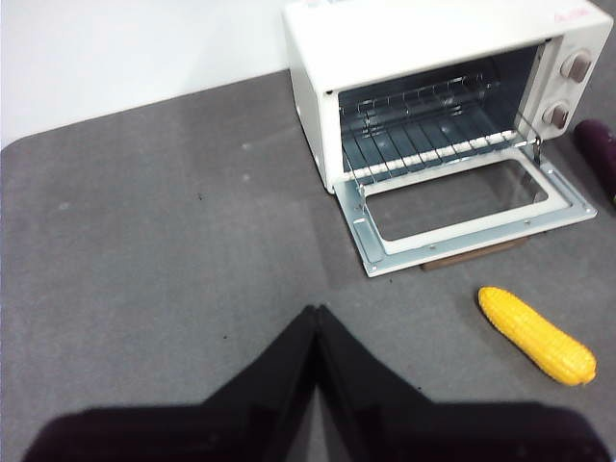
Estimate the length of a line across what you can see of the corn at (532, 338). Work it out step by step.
True size ≈ 4.1 cm
Edges: (524, 351), (546, 320)
Size in pixels = √((546 − 524)² + (351 − 320)²) = 38 px
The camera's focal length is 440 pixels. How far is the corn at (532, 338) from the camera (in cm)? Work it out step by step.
Depth = focal length × true size ÷ size in pixels = 440 × 4.1 ÷ 38 = 47.5 cm
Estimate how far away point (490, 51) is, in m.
0.49
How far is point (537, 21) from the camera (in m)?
0.50
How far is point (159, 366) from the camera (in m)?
0.52
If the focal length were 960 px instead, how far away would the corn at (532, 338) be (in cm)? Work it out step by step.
Depth = focal length × true size ÷ size in pixels = 960 × 4.1 ÷ 38 = 103.6 cm
